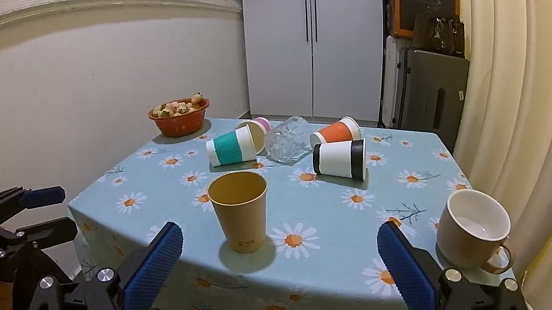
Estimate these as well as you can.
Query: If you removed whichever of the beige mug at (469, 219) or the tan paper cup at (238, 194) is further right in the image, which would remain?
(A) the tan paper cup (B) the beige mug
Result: A
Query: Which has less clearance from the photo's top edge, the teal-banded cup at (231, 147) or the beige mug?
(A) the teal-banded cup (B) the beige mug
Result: A
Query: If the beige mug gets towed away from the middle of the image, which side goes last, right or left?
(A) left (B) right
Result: A
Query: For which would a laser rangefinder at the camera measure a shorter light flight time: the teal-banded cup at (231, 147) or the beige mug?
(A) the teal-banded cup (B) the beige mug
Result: B
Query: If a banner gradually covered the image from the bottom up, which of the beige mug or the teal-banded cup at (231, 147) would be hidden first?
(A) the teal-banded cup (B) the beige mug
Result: B
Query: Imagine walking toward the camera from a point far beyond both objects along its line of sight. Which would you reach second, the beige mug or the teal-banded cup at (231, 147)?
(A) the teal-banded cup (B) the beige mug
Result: B
